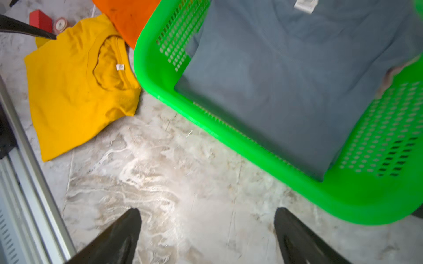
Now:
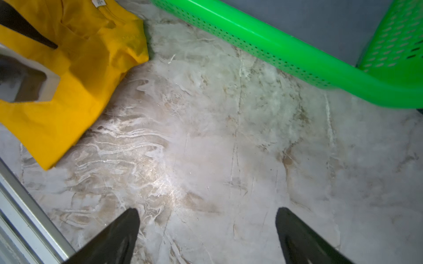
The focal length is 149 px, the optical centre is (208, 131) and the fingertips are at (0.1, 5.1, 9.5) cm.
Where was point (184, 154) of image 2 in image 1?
[191, 212]
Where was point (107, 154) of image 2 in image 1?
[131, 202]
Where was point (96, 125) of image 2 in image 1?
[125, 177]
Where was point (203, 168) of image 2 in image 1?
[205, 227]
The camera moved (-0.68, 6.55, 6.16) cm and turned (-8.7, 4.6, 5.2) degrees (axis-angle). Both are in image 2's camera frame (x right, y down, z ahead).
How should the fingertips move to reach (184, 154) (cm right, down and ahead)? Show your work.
In image 1: (191, 212)
Lens distortion: small, but non-square pixels can throw off triangulation
Depth ≈ 22.0 cm
Right of the camera ≈ -3.6 cm
Down from the camera ≈ 3.2 cm
From the fingertips = (right, down, depth) − fingertips = (-3.6, 3.2, 22.0) − (0.1, 5.1, 9.5) = (-3.7, -1.9, 12.5) cm
If I closed now, would that point be between the fingertips? no
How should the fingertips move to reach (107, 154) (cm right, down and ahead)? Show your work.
In image 1: (131, 202)
Lens distortion: small, but non-square pixels can throw off triangulation
Depth ≈ 23.0 cm
Right of the camera ≈ -15.6 cm
Down from the camera ≈ 3.4 cm
From the fingertips = (right, down, depth) − fingertips = (-15.6, 3.4, 23.0) − (0.1, 5.1, 9.5) = (-15.7, -1.7, 13.5) cm
If I closed now, would that point be between the fingertips? no
